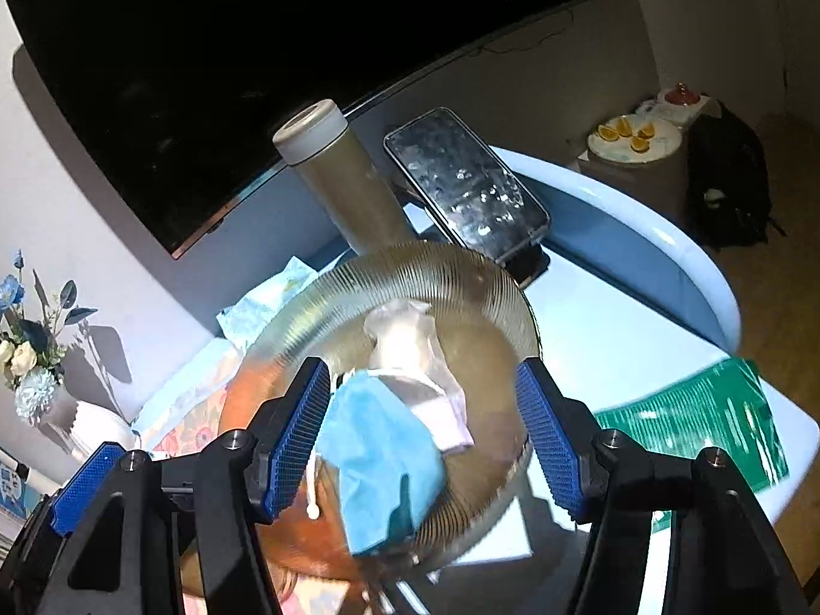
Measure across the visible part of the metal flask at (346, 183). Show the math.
Actual size ≈ 6.3 cm
Opposite edges: (319, 202), (373, 165)
Apparent size = √((373 − 319)² + (202 − 165)²) = 65 px
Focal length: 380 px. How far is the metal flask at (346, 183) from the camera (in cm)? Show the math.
Distance = focal length × actual size / apparent size = 380 × 6.3 / 65 = 36.8 cm
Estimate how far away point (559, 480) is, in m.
0.074
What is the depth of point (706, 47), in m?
0.777
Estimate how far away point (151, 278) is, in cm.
44.1
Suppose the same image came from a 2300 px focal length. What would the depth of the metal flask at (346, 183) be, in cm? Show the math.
Distance = focal length × actual size / apparent size = 2300 × 6.3 / 65 = 222.9 cm
